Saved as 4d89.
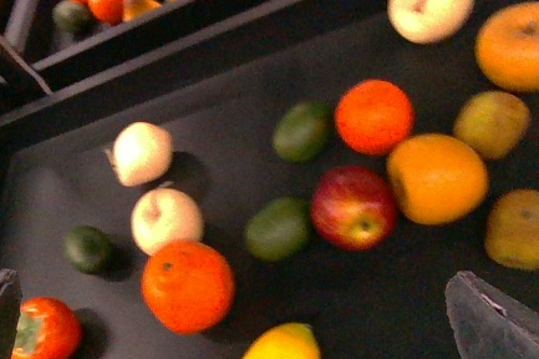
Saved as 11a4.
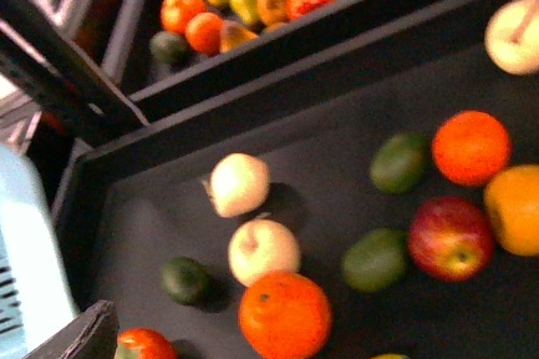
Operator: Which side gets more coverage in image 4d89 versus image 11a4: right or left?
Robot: right
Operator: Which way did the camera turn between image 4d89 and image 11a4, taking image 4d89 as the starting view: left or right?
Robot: left
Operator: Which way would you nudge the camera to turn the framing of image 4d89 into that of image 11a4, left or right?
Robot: left
